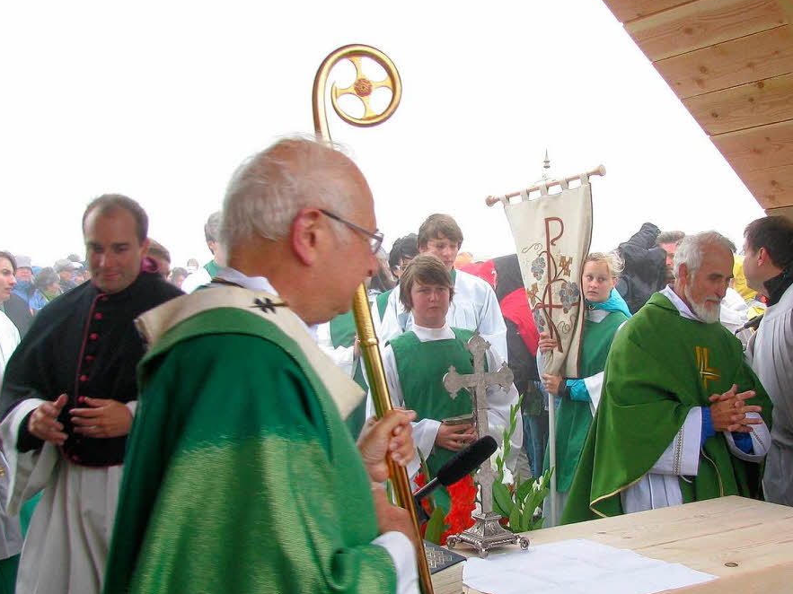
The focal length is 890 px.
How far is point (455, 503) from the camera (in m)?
2.600
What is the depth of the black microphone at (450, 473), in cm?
180.4
